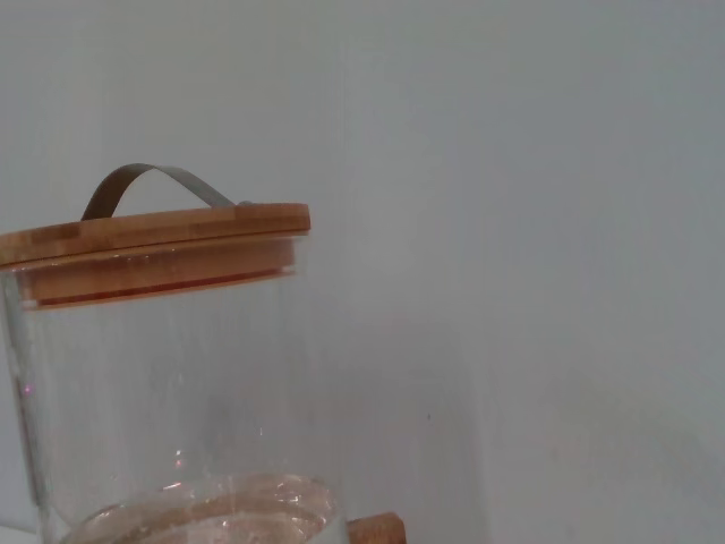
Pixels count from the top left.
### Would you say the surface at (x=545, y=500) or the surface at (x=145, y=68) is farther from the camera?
the surface at (x=145, y=68)

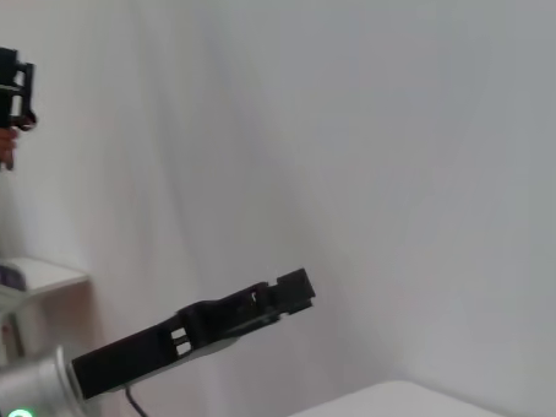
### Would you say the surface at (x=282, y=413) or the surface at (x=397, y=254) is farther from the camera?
the surface at (x=282, y=413)

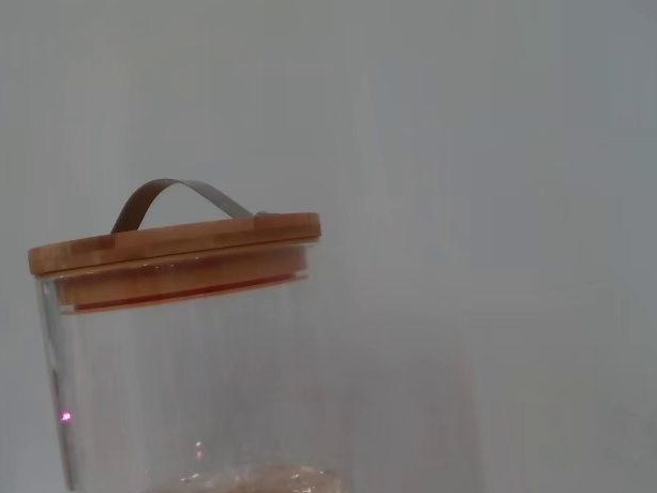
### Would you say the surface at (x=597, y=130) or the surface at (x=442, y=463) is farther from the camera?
the surface at (x=442, y=463)

